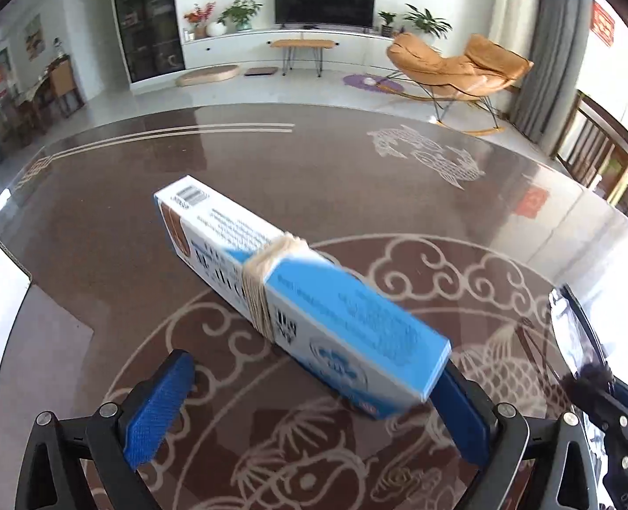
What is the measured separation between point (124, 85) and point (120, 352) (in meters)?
4.147

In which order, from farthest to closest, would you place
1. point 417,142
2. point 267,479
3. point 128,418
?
1. point 417,142
2. point 267,479
3. point 128,418

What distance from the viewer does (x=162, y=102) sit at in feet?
5.702

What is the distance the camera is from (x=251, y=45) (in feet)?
6.148

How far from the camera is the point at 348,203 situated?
0.551 ft

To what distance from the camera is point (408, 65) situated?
1.161m

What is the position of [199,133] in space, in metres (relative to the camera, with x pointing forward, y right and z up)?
(0.228, -0.109, 0.120)

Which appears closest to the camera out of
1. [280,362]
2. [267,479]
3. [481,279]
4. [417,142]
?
[267,479]

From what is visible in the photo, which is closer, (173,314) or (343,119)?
(173,314)

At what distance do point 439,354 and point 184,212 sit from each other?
10.4 centimetres

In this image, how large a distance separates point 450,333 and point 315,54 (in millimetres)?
2512

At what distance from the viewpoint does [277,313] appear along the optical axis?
8.7 centimetres

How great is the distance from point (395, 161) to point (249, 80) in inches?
87.58

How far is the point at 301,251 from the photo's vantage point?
8.8 cm

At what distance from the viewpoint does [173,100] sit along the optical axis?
1719 mm

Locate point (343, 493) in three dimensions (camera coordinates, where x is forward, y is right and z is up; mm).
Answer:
(74, 13, -91)

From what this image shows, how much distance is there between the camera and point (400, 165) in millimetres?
200

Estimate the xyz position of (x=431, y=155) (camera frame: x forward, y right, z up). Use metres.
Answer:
(0.215, 0.105, 0.090)

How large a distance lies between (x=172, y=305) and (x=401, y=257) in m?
0.123

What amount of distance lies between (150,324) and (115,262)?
56 millimetres

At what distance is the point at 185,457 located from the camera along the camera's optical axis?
3.09 inches

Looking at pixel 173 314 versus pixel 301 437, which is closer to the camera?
pixel 301 437

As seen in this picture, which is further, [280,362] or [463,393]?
[280,362]
